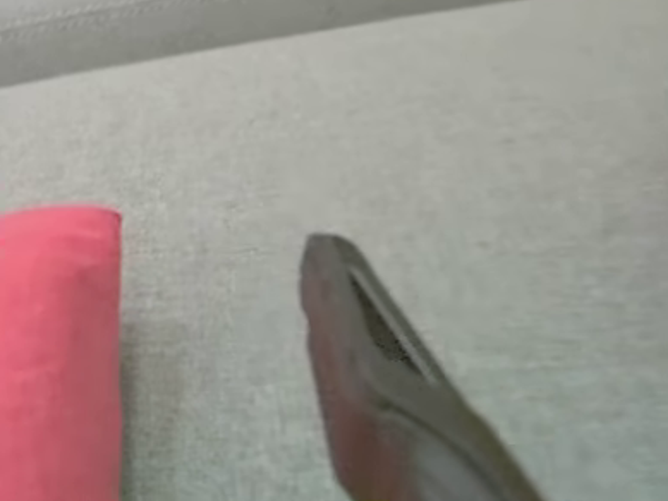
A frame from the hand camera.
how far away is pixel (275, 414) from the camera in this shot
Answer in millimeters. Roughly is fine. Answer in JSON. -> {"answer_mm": 185}
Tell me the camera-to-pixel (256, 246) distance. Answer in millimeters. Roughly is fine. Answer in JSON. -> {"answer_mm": 229}
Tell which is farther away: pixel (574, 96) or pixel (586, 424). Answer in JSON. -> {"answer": "pixel (574, 96)"}
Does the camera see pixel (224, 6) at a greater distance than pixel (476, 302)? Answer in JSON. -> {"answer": true}
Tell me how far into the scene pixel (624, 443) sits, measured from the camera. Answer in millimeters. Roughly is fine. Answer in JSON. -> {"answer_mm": 182}
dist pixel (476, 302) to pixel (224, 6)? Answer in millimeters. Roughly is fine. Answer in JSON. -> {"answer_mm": 341}
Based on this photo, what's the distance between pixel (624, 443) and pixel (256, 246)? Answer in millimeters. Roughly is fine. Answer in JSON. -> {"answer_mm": 95}
